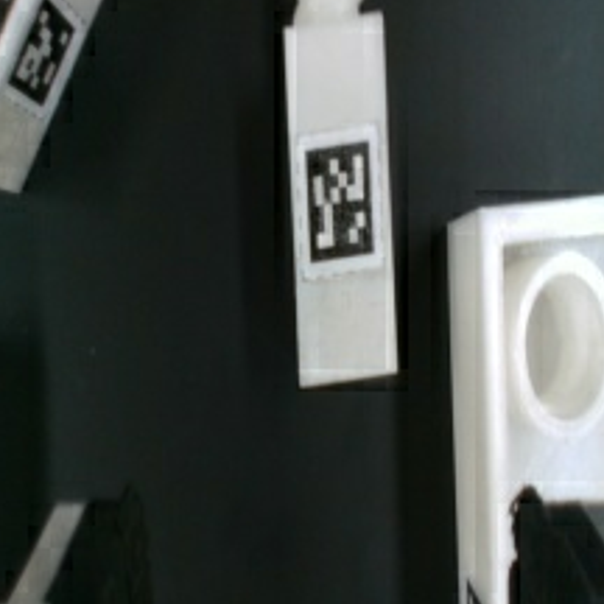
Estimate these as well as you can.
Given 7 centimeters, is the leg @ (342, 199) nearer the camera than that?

No.

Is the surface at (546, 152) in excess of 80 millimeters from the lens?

Yes.

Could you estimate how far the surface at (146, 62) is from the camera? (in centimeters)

16.6 centimeters.

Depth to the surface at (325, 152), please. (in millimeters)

136 millimeters.

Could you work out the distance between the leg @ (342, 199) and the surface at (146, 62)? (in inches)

3.3 inches.

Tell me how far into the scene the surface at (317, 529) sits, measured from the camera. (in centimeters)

16.6 centimeters.

